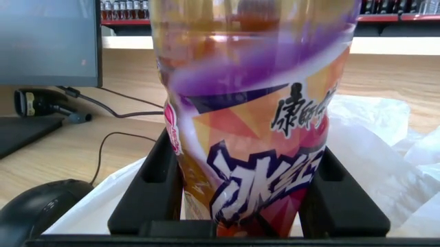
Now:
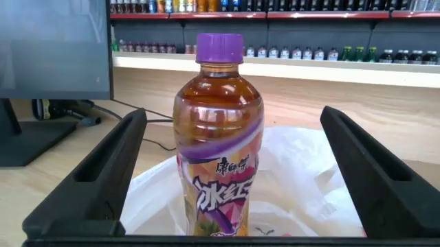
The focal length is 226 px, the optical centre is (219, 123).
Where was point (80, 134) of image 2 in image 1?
[65, 131]
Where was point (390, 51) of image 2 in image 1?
hidden
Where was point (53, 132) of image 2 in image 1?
[33, 127]
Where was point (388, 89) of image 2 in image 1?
[434, 73]
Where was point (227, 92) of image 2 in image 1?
out of view
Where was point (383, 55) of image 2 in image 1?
hidden
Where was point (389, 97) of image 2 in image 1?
[435, 83]
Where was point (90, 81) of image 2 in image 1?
[73, 64]
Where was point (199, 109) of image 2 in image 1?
out of view
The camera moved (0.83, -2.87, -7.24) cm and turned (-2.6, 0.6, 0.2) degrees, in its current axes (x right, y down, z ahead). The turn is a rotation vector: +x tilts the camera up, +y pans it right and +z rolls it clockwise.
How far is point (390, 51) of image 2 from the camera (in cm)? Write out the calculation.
In image 1: hidden, so can't triangulate
Estimated depth ≈ 158.5 cm
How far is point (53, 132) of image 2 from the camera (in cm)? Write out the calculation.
In image 1: (33, 127)
Lens distortion: small
With the camera's turn undone = (33, 127) rotated by (2.6, -0.6, -0.2) degrees = (29, 117)
Disparity in x = 29 − 53 = -24 px
Pixels from centre = 29 − 219 = -190 px
Depth = (focal length × move right − pixels from centre × move ahead) ÷ disparity = (226 × 0.83 − (-190) × (-7.24)) ÷ (-24) = (187.58 − 1375.6) ÷ (-24) = -1188.02 ÷ (-24) = 49.5 cm
